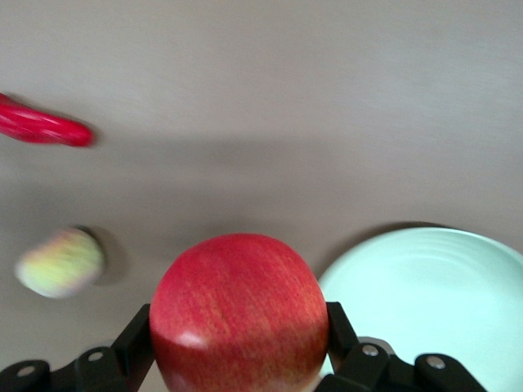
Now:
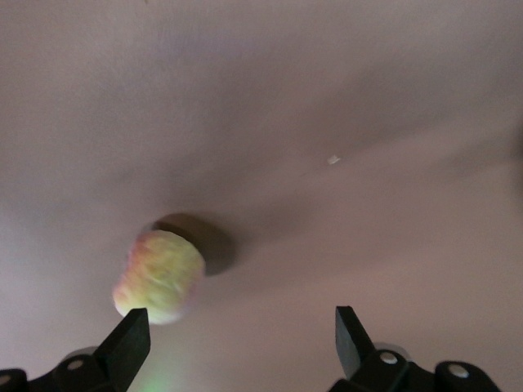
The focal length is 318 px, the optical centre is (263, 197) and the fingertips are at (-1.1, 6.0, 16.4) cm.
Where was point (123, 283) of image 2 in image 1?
[41, 252]
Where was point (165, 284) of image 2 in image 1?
[69, 265]
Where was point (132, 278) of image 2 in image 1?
[50, 251]
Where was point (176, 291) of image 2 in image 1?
[71, 274]
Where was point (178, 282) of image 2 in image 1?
[77, 268]
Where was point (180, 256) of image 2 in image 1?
[88, 253]
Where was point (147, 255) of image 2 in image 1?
[68, 242]
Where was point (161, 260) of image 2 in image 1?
[75, 249]
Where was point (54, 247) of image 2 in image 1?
out of view
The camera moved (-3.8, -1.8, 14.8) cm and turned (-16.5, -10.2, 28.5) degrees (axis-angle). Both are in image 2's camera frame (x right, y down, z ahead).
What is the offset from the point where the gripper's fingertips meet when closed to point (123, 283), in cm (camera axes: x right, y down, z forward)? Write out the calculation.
In image 1: (41, 252)
Lens distortion: small
With the camera's turn undone = (41, 252) rotated by (16.5, 10.2, -28.5) degrees = (147, 236)
Shift in y = 236 - 283 = -47 px
Pixels from centre = 236 - 197 = 39 px
Depth = (focal length * move down - pixels from centre * move ahead) / shift = (318 * (-1.8) - 39 * 14.8) / (-47) = (-572.4 - 577.2) / (-47) = -1149.6 / (-47) = 24.5 cm
Right of the camera = (x - centre x) * depth / focal length = (123 - 263) * 24.5 / 318 = -10.8 cm
Down from the camera = (y - centre y) * depth / focal length = (283 - 197) * 24.5 / 318 = 6.6 cm
Offset = (right, down, depth) - fingertips = (-10.8, 6.6, 24.5) - (-1.1, 6.0, 16.4) = (-9.7, 0.6, 8.1) cm
Between the fingers? no
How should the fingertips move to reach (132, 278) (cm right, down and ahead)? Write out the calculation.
In image 1: (50, 251)
Lens distortion: small
With the camera's turn undone = (50, 251) rotated by (16.5, 10.2, -28.5) degrees = (152, 232)
Shift in y = 232 - 278 = -46 px
Pixels from centre = 232 - 197 = 35 px
Depth = (focal length * move down - pixels from centre * move ahead) / shift = (318 * (-1.8) - 35 * 14.8) / (-46) = (-572.4 - 518) / (-46) = -1090.4 / (-46) = 23.7 cm
Right of the camera = (x - centre x) * depth / focal length = (132 - 263) * 23.7 / 318 = -9.8 cm
Down from the camera = (y - centre y) * depth / focal length = (278 - 197) * 23.7 / 318 = 6.0 cm
Offset = (right, down, depth) - fingertips = (-9.8, 6.0, 23.7) - (-1.1, 6.0, 16.4) = (-8.7, 0.0, 7.3) cm
Between the fingers? no
